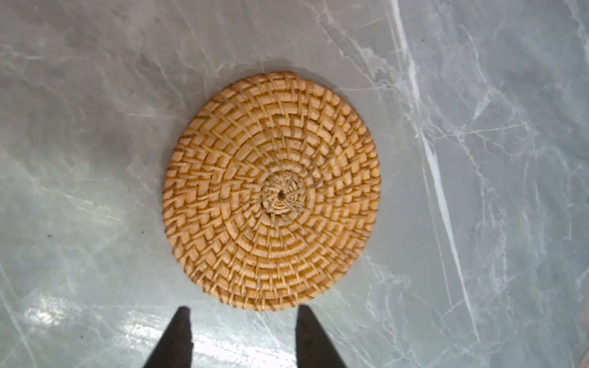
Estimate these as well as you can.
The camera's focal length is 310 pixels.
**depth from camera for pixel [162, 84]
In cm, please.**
Roughly 12.2 centimeters.

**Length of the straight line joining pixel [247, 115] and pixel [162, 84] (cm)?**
Roughly 3.9 centimeters.

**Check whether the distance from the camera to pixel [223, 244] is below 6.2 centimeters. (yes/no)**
No.

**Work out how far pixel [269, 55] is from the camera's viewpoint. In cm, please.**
Roughly 13.7 centimeters.

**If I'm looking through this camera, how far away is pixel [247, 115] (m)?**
Roughly 0.134 meters.

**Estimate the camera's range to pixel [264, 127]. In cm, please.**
Roughly 13.8 centimeters.

